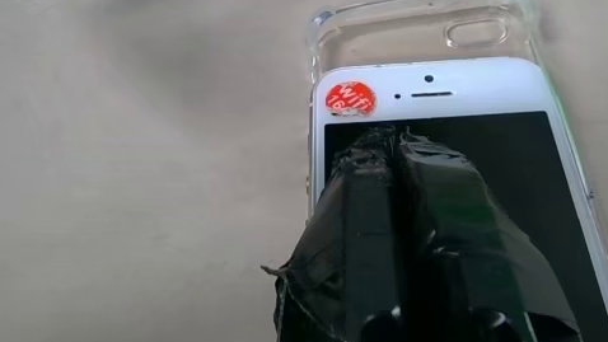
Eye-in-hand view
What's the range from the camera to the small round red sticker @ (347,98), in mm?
119 millimeters
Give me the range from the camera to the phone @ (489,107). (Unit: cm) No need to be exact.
11 centimeters
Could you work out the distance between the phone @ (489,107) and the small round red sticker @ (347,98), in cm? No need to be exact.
3 centimeters
